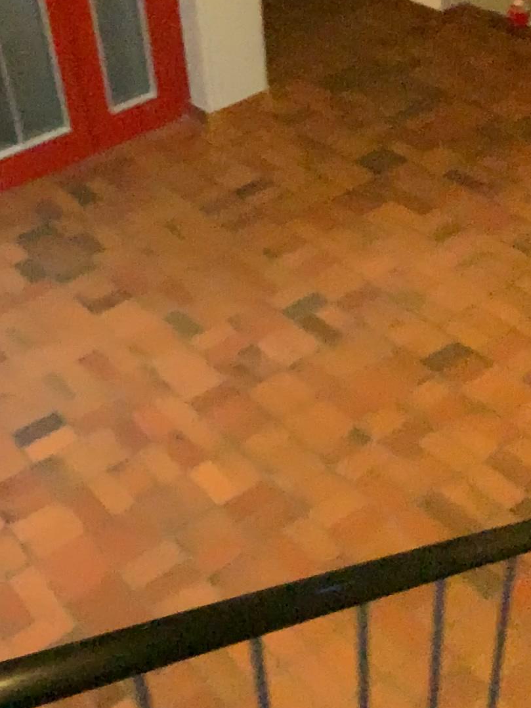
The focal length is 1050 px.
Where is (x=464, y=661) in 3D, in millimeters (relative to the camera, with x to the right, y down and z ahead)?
(561, 869, 3120)

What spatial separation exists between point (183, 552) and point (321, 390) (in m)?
0.89

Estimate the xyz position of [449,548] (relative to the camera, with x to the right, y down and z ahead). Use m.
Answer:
(0.24, 0.25, 1.42)

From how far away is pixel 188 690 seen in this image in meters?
3.13

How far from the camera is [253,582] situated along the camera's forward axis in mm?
3447

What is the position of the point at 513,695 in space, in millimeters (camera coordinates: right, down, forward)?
(655, 903, 2934)

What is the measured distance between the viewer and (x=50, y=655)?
3.61 feet

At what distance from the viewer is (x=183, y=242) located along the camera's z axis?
4894mm

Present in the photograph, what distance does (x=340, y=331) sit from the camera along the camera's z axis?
14.1ft

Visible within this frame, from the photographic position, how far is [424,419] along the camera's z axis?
3.89 metres

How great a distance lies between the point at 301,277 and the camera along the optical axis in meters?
4.61

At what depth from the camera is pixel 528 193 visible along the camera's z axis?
5.04 m

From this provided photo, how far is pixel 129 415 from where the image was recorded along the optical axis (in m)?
4.03
